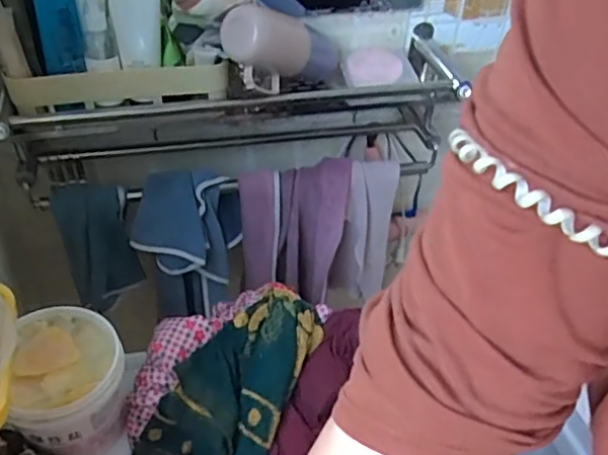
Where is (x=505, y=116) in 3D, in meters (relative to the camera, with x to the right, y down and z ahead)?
(0.076, -0.042, 0.243)

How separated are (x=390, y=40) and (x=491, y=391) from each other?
695 millimetres

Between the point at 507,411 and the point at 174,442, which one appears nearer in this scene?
the point at 507,411

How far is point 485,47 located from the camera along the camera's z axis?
0.885 m

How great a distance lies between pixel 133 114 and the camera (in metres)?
0.719

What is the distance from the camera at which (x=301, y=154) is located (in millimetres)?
995

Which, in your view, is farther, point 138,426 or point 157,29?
point 157,29

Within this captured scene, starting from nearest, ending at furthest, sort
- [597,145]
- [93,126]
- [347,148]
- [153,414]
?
[597,145]
[153,414]
[93,126]
[347,148]

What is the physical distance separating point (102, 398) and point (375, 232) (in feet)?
1.563

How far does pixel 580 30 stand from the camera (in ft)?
0.706

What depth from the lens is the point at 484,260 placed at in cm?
24.9

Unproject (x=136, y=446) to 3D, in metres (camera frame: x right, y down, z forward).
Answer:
(-0.170, 0.222, 0.602)

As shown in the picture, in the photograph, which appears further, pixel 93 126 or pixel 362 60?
pixel 362 60

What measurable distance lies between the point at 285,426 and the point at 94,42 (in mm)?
469

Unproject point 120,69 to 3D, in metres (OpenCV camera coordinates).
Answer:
(-0.209, -0.178, 0.705)

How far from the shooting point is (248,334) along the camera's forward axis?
2.084 ft

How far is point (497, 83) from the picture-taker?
0.820 ft

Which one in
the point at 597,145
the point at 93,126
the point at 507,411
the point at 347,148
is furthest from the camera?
the point at 347,148

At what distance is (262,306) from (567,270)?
1.468 ft

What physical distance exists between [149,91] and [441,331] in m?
0.559

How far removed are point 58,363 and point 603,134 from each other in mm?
508

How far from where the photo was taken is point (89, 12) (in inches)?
26.99

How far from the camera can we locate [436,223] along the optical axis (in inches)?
11.04
